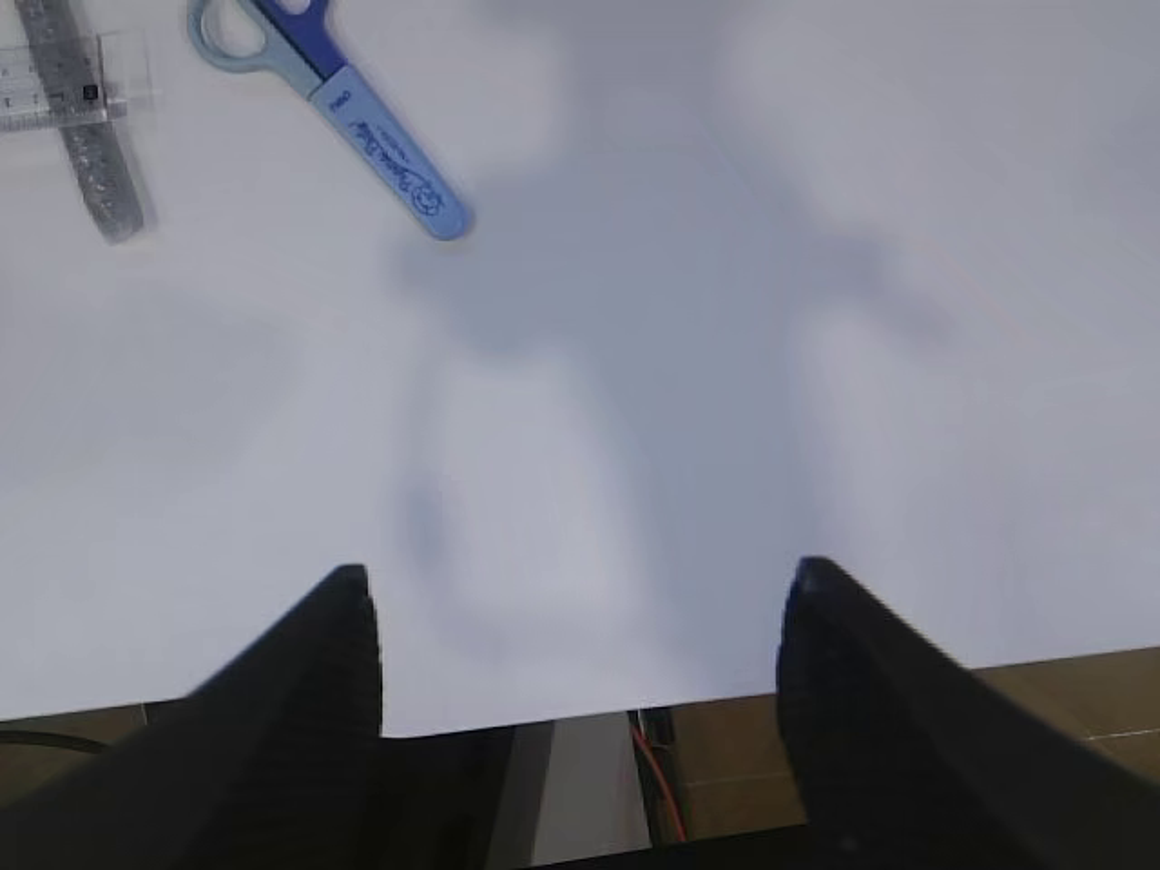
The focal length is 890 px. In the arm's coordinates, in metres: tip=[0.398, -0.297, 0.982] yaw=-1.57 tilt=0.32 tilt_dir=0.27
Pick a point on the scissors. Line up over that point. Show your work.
Scissors: pixel (299, 49)
Spot straight below the gripper: (611, 405)
Error right in the image ≈ -0.108 m
Error up in the image ≈ 0.123 m
Image right, in the arm's axes = (cos(yaw), sin(yaw)) = (cos(-1.57), sin(-1.57)) = (0.001, -1.000)
Image up, in the arm's axes = (-sin(yaw), cos(yaw)) = (1.000, 0.001)
Move = error right × image right + error up × image up = -0.108 × (0.001, -1.000) + 0.123 × (1.000, 0.001) = (0.123, 0.108) m
Target = tip + move = (0.398, -0.297) + (0.123, 0.108) = (0.521, -0.189) m
Distance to move = √(0.123² + 0.108²) = 0.164 m
Already lined up (within 0.02 m)? 0.164 ≥ 0.02, so no
